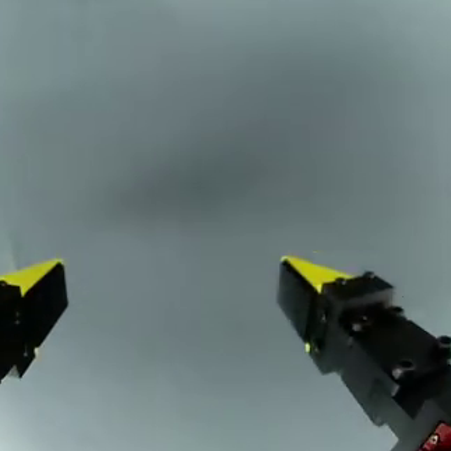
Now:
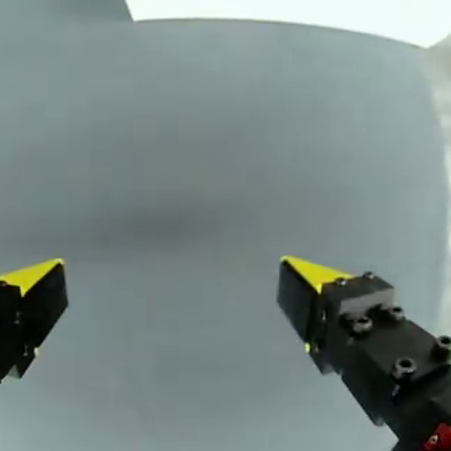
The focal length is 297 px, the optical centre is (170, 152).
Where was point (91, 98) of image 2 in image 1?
[120, 81]
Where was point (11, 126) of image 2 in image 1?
[40, 117]
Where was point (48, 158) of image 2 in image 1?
[79, 150]
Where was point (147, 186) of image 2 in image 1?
[186, 180]
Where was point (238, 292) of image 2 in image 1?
hidden
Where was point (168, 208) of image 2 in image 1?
[210, 205]
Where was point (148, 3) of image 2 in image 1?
out of view
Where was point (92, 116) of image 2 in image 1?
[123, 102]
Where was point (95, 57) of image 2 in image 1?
[122, 34]
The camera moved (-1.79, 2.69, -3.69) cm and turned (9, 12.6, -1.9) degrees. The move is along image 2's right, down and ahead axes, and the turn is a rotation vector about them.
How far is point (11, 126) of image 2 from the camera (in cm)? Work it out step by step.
In image 1: (40, 117)
Lens distortion: too large to triangulate
Depth by eye ≈ 27.0 cm
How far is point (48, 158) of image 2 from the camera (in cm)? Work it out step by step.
In image 1: (79, 150)
Lens distortion: too large to triangulate
Depth by eye ≈ 26.2 cm
